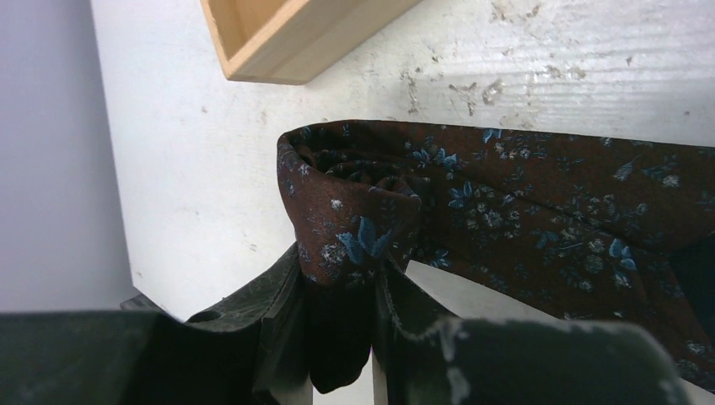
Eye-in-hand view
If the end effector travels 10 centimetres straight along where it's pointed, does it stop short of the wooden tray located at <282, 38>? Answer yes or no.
no
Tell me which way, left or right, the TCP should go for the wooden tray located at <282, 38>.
Confirmed: left.
